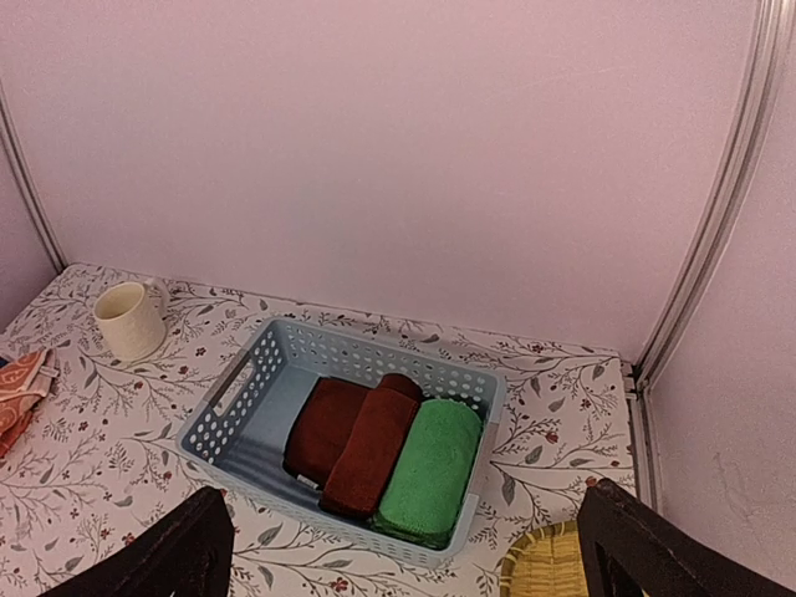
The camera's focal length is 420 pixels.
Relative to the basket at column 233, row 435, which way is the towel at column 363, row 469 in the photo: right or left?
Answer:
right
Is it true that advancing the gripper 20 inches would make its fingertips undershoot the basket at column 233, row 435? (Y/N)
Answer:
N
